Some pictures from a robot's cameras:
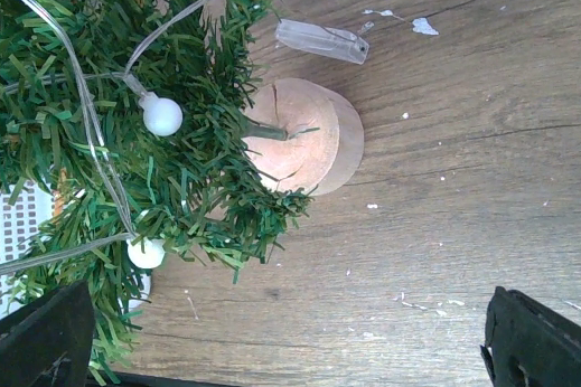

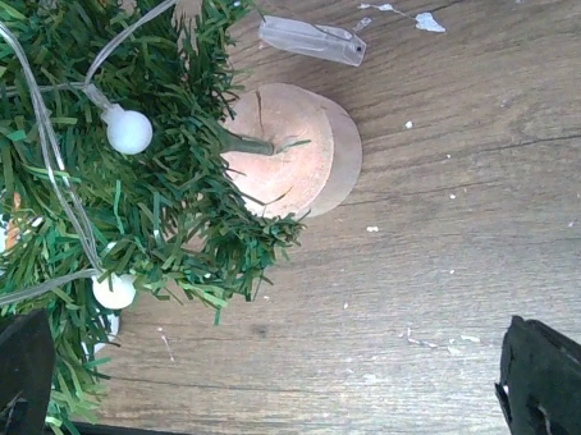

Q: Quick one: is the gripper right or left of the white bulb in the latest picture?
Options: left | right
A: right
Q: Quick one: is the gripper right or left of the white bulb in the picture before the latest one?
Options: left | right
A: right
